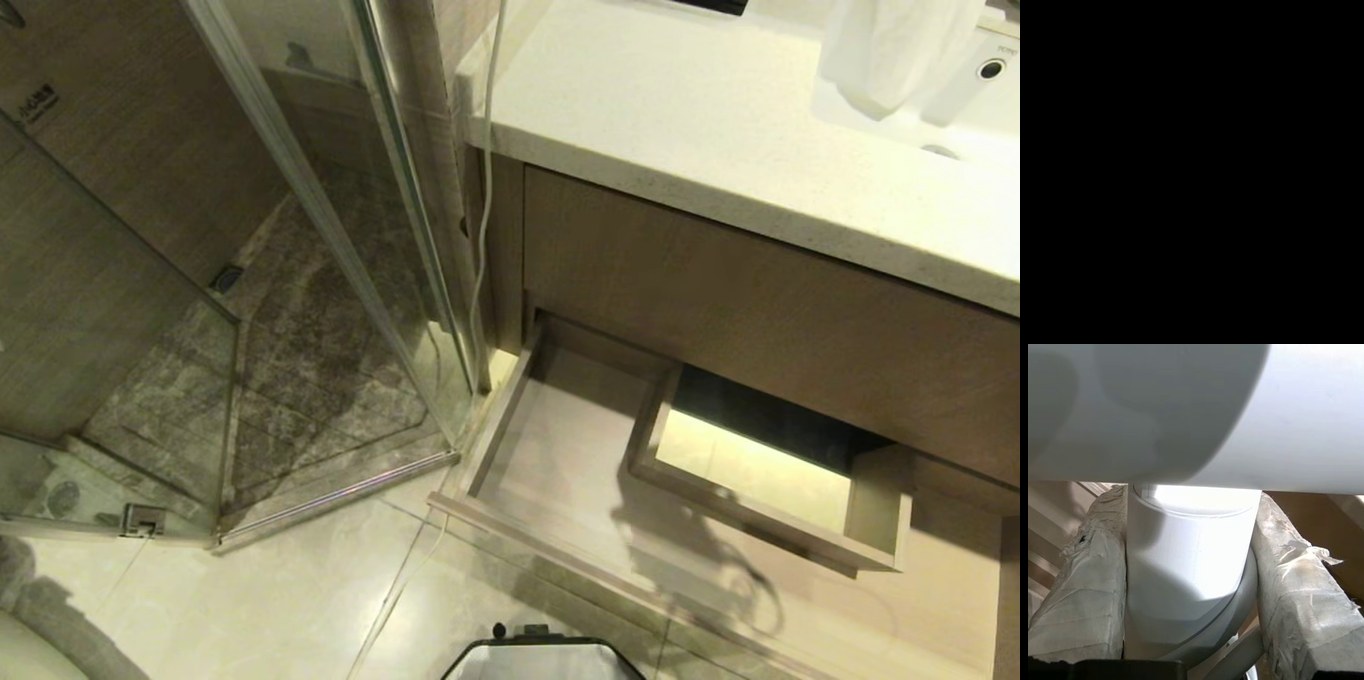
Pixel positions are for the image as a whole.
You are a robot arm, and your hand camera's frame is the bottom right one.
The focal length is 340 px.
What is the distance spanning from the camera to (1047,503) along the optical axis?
0.71m

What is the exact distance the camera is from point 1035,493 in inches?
27.36

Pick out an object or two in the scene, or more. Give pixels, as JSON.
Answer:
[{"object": "hair dryer", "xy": [1188, 559]}]

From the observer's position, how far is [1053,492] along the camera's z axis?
70.6cm

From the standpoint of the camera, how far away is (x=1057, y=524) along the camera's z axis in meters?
0.72
